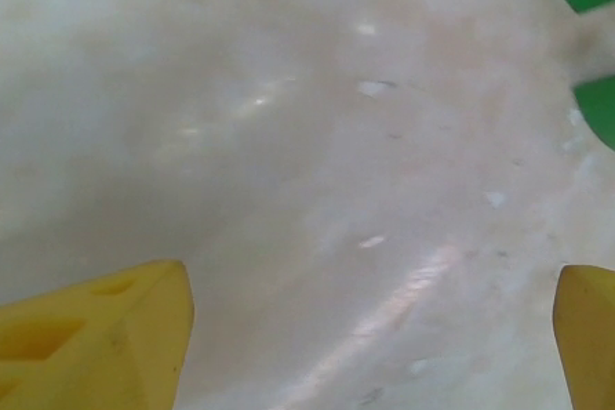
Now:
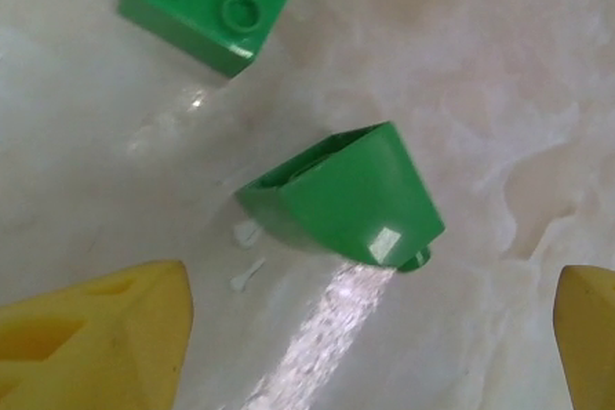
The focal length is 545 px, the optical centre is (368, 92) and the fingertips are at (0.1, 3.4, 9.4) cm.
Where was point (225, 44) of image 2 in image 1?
out of view
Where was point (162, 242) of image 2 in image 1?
[532, 102]
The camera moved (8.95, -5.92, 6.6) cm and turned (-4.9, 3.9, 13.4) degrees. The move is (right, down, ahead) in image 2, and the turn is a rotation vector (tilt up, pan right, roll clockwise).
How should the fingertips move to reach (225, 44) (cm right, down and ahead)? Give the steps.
In image 1: out of view, so can't triangulate
Depth ≈ 12.1 cm
Right of the camera = (x − centre x) × depth / focal length = (225 − 368) × 12.1 / 545 = -3.2 cm
Down from the camera = (y − centre y) × depth / focal length = (44 − 92) × 12.1 / 545 = -1.1 cm
From the fingertips = (right, down, depth) − fingertips = (-3.2, -1.1, 12.1) − (0.1, 3.4, 9.4) = (-3.3, -4.5, 2.7) cm
If I closed now, would that point be between the fingertips? no
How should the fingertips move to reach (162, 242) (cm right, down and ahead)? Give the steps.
In image 1: (532, 102)
Lens distortion: small
Without the rotation = (532, 102) rotated by (4.9, -3.9, -13.4) degrees = (486, 22)
Parallax in x = 486 − 162 = 324 px
Pixels from centre = 486 − 368 = 118 px
Depth = (focal length × move right − pixels from centre × move ahead) / parallax = (545 × 8.95 − 118 × 6.6) / 324 = (4877.75 − 778.8) / 324 = 4098.95 / 324 = 12.7 cm
Right of the camera = (x − centre x) × depth / focal length = (162 − 368) × 12.7 / 545 = -4.8 cm
Down from the camera = (y − centre y) × depth / focal length = (242 − 92) × 12.7 / 545 = 3.5 cm
From the fingertips = (right, down, depth) − fingertips = (-4.8, 3.5, 12.7) − (0.1, 3.4, 9.4) = (-4.9, 0.1, 3.3) cm
If I closed now, would that point be between the fingertips? no
